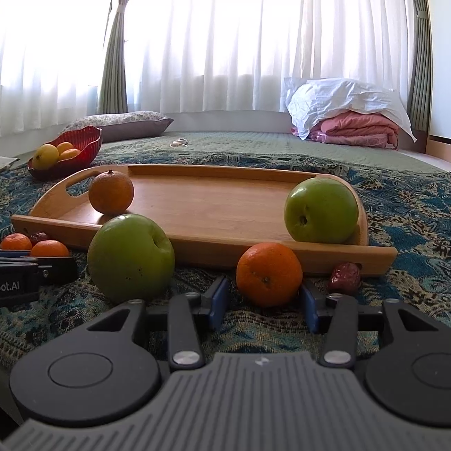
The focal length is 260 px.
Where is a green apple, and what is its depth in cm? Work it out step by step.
Pixel: (321, 212)
Opposite edges: (284, 207), (358, 212)
Size in pixels = √((358 − 284)² + (212 − 207)²) = 74 px
Physical size ≈ 5.7 cm
Distance from the camera = focal length × physical size / size in pixels = 260 × 5.7 / 74 = 20.0 cm
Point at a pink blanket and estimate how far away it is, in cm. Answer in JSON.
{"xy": [349, 127], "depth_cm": 129.2}
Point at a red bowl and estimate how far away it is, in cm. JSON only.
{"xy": [70, 165], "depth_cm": 44.1}
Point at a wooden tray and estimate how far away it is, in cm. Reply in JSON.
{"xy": [213, 212], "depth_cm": 27.3}
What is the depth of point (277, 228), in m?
0.245
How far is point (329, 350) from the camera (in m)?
0.061
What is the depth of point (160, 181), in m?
0.376
